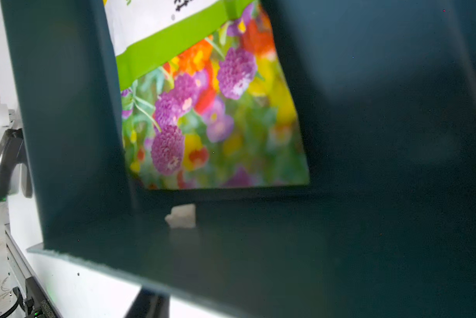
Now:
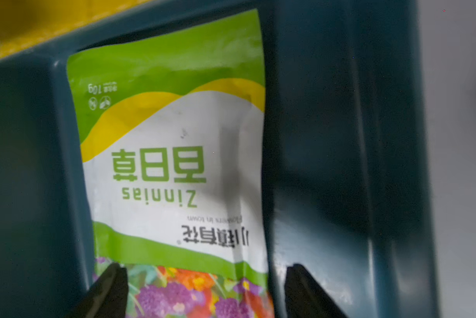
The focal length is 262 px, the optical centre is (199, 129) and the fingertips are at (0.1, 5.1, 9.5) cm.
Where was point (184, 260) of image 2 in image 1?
[181, 37]
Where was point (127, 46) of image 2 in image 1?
out of view
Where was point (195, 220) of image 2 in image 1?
out of view
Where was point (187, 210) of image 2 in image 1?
out of view
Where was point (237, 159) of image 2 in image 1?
out of view
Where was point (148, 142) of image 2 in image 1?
out of view
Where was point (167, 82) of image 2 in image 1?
out of view
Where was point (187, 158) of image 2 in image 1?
out of view
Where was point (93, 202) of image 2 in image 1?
[114, 36]
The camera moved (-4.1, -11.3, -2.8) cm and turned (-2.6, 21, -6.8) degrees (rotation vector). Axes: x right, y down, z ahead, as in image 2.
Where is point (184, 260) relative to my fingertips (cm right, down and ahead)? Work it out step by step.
Same point in image 1: (181, 37)
Lens distortion: small
With the camera's turn undone = (181, 37) rotated by (2.6, -21, 6.8) degrees = (90, 6)
Parallax in y = 6 - 260 = -254 px
Pixels from centre = 6 - 129 = -123 px
Depth = (focal length × move down - pixels from centre × move ahead) / parallax = (262 × (-11.3) - (-123) × (-2.8)) / (-254) = (-2960.6 - 344.4) / (-254) = -3305 / (-254) = 13.0 cm
Right of the camera ≈ -0.7 cm
Down from the camera ≈ 6.1 cm
Offset = (right, down, depth) - fingertips = (-0.7, 6.1, 13.0) - (0.1, 5.1, 9.5) = (-0.8, 1.0, 3.5) cm
Would the fingertips close on that exact spot? no
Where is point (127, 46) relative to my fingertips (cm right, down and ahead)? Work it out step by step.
Same point in image 1: out of view, so can't triangulate
Depth ≈ 13.3 cm
Right of the camera ≈ -3.6 cm
Down from the camera ≈ -3.9 cm
Offset = (right, down, depth) - fingertips = (-3.6, -3.9, 13.3) - (0.1, 5.1, 9.5) = (-3.7, -9.0, 3.8) cm
Would the fingertips close on that exact spot? no
